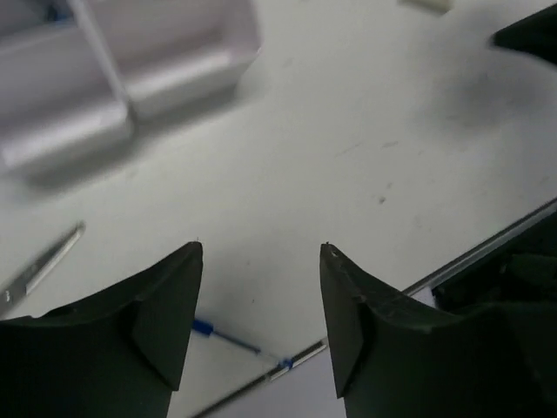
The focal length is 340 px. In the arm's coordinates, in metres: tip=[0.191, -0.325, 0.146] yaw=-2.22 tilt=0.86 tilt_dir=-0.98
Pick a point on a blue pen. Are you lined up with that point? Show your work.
Blue pen: pixel (202, 326)
Going straight down, the gripper lands at: (206, 217)
Gap right in the image ~ -0.006 m
Gap up in the image ~ -0.093 m
Image right, in the arm's axes = (cos(yaw), sin(yaw)) = (cos(-2.22), sin(-2.22)) = (-0.605, -0.797)
Image up, in the arm's axes = (-sin(yaw), cos(yaw)) = (0.797, -0.605)
Move = gap right * image right + gap up * image up = -0.006 * (-0.605, -0.797) + (-0.093) * (0.797, -0.605) = (-0.070, 0.061) m
New position = tip + move = (0.191, -0.325) + (-0.070, 0.061) = (0.121, -0.264) m
Length of the move = sqrt((-0.070)**2 + 0.061**2) = 0.093 m
Lined up (within 0.02 m)? 0.093 >= 0.02, so no
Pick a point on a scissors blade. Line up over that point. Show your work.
Scissors blade: pixel (26, 282)
Going straight down, the gripper lands at: (206, 217)
Gap right in the image ~ -0.132 m
Gap up in the image ~ -0.043 m
Image right, in the arm's axes = (cos(yaw), sin(yaw)) = (cos(-2.22), sin(-2.22)) = (-0.605, -0.797)
Image up, in the arm's axes = (-sin(yaw), cos(yaw)) = (0.797, -0.605)
Move = gap right * image right + gap up * image up = -0.132 * (-0.605, -0.797) + (-0.043) * (0.797, -0.605) = (0.046, 0.131) m
New position = tip + move = (0.191, -0.325) + (0.046, 0.131) = (0.237, -0.194) m
Length of the move = sqrt(0.046**2 + 0.131**2) = 0.139 m
Already lined up (within 0.02 m)? 0.139 >= 0.02, so no
